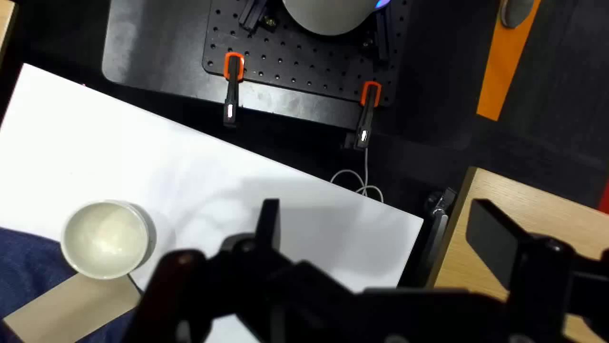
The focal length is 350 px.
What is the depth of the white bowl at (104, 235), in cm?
56.1
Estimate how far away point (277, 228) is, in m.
0.136
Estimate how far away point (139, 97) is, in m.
1.345
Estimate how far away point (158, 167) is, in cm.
61.3
